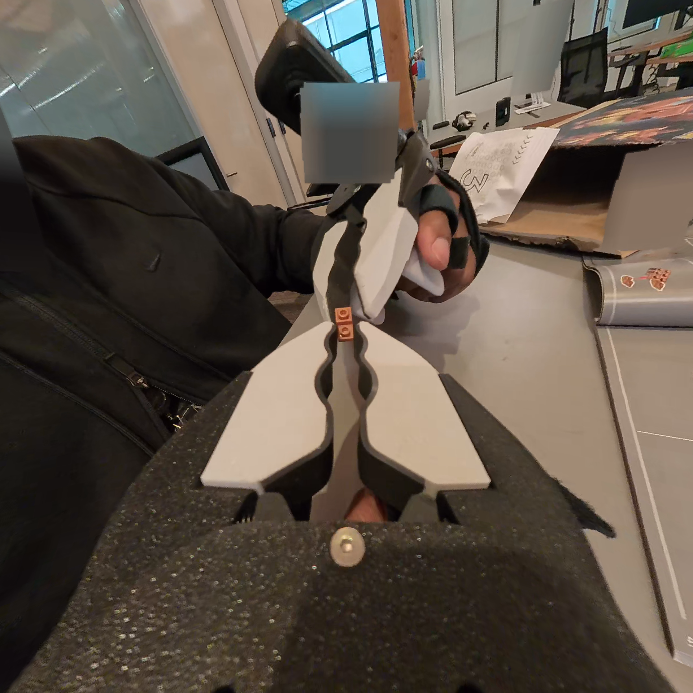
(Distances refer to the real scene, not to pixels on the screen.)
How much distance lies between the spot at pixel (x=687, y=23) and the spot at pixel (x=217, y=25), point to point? Around 5.71 m.
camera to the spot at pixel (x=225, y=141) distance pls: Around 2.43 m.
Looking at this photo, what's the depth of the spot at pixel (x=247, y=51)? Around 2.55 m.
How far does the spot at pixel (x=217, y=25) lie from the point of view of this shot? Around 2.37 m.
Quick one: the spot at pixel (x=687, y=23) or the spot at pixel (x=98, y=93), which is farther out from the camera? The spot at pixel (x=687, y=23).
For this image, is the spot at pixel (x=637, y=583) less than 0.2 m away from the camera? Yes.
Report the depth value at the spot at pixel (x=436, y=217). Around 0.16 m.
